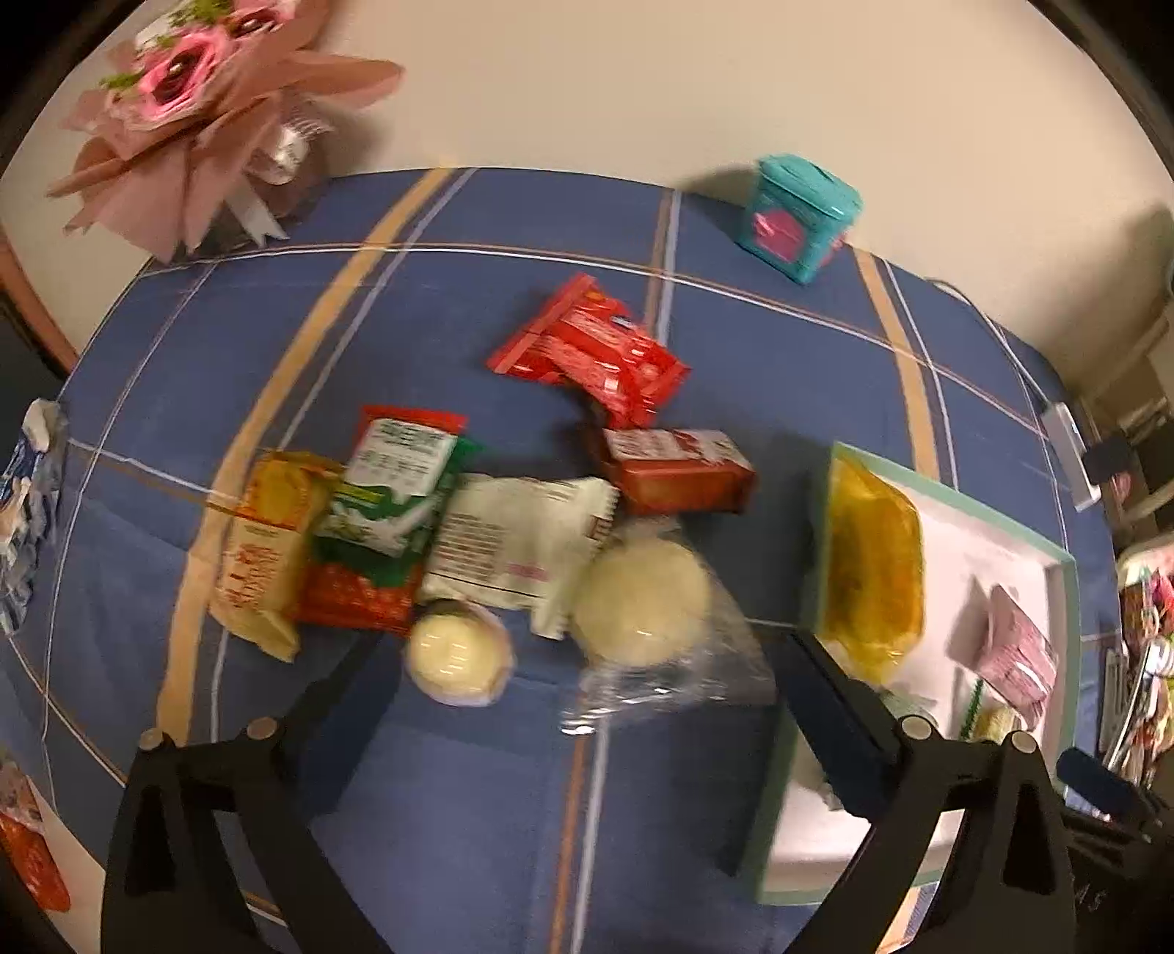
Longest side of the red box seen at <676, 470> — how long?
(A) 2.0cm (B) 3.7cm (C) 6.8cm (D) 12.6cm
(C)
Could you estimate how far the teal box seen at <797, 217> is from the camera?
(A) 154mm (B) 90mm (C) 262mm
(C)
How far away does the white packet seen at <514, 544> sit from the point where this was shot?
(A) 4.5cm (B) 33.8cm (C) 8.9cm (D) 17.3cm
(D)
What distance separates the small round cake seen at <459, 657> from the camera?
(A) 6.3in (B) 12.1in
(A)
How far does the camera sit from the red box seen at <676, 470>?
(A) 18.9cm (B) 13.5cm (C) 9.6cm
(A)
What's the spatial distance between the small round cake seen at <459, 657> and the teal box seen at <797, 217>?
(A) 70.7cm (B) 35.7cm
(B)
